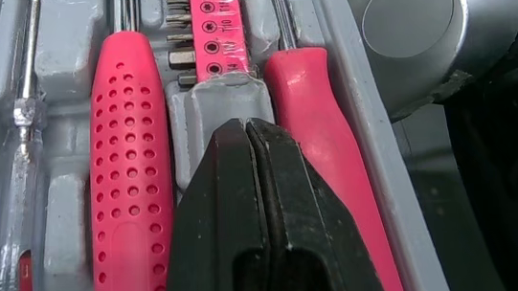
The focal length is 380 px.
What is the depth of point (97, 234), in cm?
9.2
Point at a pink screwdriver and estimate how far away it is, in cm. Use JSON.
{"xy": [308, 103], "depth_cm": 10.5}
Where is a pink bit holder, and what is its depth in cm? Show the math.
Position in the image: (213, 16)
Edge pixels: (192, 23), (241, 18)
Size in pixels = √((241 - 192)² + (23 - 18)²) = 49 px
Actual size ≈ 1.6 cm
Depth = focal length × actual size / size in pixels = 380 × 1.6 / 49 = 12.4 cm
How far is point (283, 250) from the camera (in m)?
0.057
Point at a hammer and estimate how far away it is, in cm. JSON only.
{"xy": [128, 151], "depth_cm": 9.8}
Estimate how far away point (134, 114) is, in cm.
10.2
